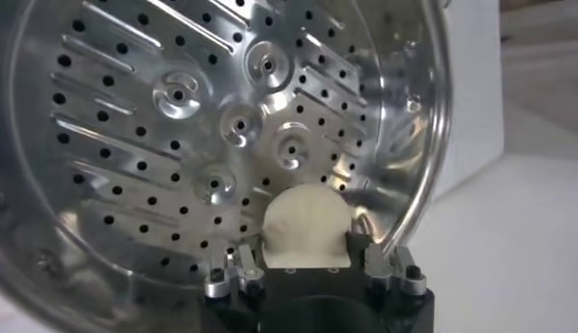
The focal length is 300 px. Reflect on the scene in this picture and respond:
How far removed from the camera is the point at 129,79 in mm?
198

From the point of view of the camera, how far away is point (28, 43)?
0.16 metres

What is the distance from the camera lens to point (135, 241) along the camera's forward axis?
0.22m

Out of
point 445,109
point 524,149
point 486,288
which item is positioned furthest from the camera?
point 524,149

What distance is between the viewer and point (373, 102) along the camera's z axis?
283 mm

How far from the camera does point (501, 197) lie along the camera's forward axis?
541mm

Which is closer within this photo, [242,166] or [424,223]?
[242,166]

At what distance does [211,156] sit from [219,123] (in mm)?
26

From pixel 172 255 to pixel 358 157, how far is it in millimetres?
188

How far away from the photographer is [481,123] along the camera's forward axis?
1.930 feet

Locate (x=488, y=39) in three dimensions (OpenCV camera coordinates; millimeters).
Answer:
(362, -243, 541)

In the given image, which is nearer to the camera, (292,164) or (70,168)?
(70,168)

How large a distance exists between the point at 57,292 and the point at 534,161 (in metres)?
0.77

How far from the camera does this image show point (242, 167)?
24.7 cm

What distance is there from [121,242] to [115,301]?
41 millimetres

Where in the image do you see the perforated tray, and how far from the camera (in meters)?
(163, 136), 0.216 meters

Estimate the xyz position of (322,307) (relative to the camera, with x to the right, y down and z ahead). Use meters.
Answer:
(0.014, 0.060, 0.133)

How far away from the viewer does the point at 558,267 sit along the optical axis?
15.76 inches
